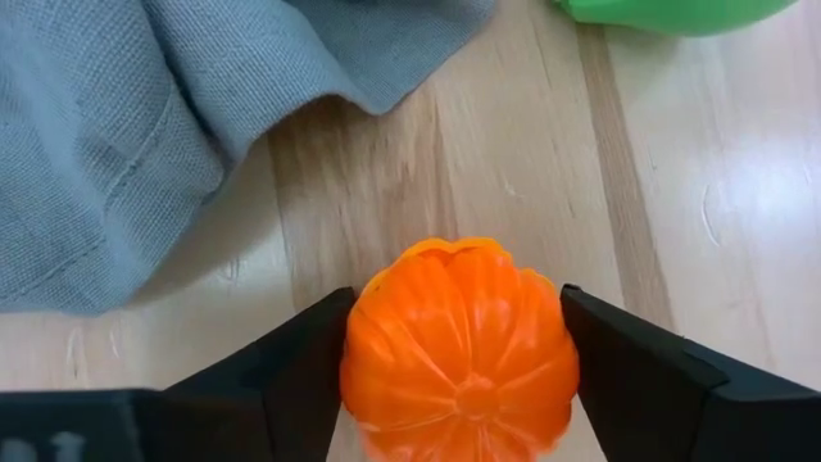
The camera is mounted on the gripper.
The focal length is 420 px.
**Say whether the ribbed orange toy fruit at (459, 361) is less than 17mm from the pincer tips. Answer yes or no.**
no

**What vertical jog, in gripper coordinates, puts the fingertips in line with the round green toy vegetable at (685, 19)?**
70mm up

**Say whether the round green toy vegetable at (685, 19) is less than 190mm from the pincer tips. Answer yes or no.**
yes

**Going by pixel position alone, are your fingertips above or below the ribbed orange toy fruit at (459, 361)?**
above

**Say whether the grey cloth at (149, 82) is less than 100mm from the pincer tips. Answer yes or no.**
yes

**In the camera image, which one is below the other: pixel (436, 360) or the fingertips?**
pixel (436, 360)

